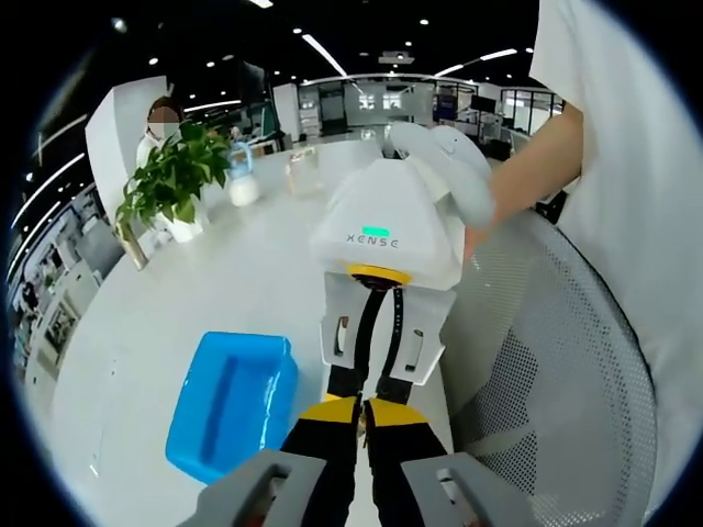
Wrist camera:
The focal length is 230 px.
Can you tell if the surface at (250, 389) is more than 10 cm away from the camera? yes
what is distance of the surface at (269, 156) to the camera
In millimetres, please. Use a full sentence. The surface at (269, 156) is at a depth of 1304 mm.
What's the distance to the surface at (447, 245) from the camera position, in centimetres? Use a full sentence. The camera sees the surface at (447, 245) at a depth of 8.4 cm.
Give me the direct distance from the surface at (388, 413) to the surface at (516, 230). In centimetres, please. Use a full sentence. As the crow flies, the surface at (388, 413) to the surface at (516, 230) is 24.7 cm.
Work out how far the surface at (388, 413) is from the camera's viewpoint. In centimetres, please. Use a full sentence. Relative to the camera, the surface at (388, 413) sits at a depth of 9.2 cm.
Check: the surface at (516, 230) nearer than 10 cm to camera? no
